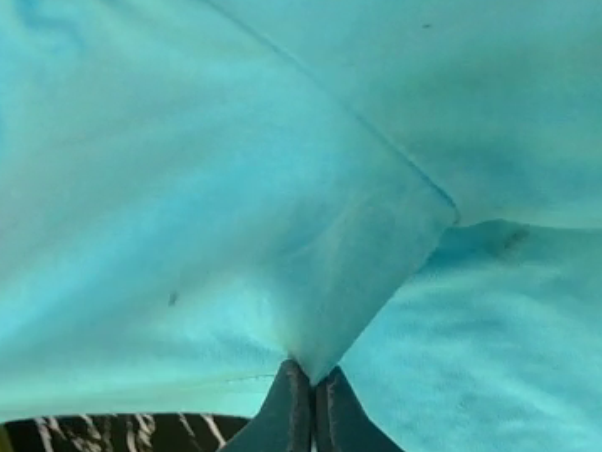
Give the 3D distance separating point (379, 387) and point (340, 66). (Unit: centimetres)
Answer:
Approximately 10.2 cm
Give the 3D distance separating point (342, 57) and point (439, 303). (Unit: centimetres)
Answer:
Approximately 7.4 cm
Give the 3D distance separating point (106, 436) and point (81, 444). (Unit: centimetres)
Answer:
Approximately 3.0 cm
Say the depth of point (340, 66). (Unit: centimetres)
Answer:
Approximately 17.2 cm
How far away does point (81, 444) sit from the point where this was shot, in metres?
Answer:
Approximately 0.362 m
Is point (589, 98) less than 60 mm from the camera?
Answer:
No
